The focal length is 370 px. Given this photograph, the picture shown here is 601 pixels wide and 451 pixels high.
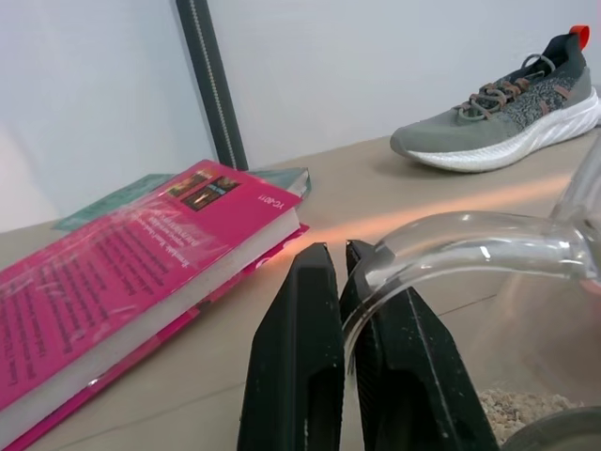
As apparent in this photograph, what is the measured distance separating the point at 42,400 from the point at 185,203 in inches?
6.60

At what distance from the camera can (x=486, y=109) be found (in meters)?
0.428

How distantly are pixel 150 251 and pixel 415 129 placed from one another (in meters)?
0.311

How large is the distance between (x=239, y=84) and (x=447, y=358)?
2.448 feet

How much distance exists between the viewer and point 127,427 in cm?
20.0

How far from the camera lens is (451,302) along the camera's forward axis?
9.27 inches

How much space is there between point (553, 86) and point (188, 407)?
481 mm

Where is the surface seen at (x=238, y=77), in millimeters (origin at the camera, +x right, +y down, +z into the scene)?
(-123, -289, 725)

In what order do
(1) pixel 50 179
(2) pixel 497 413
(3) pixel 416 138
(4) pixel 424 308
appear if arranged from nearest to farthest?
1. (4) pixel 424 308
2. (2) pixel 497 413
3. (3) pixel 416 138
4. (1) pixel 50 179

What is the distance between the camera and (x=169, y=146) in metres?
0.734

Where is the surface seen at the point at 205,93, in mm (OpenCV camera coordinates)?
(-189, -259, 726)

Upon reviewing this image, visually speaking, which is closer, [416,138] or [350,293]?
[350,293]

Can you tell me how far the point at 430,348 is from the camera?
6.3 centimetres

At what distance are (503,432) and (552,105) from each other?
40.3 cm

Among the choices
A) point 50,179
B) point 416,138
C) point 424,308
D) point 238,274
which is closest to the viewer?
point 424,308

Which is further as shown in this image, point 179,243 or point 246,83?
point 246,83

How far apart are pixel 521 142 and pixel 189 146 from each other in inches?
22.78

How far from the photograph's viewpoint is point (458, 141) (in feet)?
1.324

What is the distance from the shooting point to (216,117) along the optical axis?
28.92 inches

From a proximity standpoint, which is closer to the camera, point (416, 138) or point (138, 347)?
point (138, 347)

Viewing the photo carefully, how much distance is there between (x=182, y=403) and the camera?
8.22 inches

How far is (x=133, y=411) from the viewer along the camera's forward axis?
0.210m

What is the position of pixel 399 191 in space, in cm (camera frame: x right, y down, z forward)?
(10.5, -3.8, 40.8)
